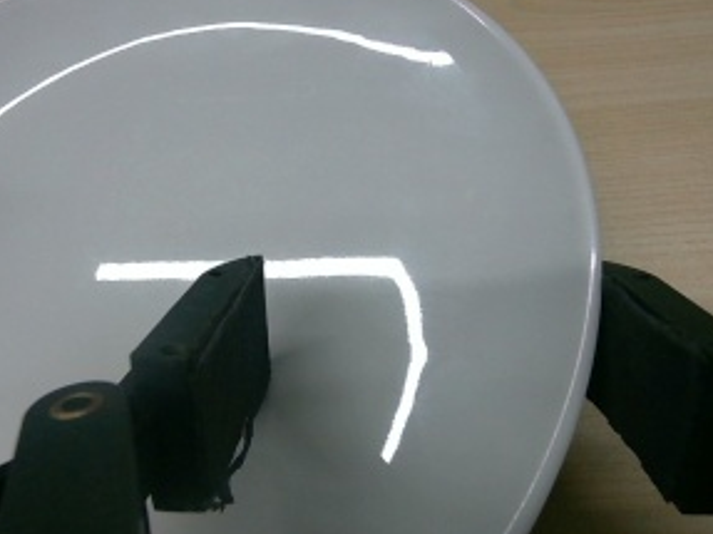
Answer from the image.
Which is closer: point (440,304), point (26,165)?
point (440,304)
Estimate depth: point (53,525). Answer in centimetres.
around 4.7 centimeters
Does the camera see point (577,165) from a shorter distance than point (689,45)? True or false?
true
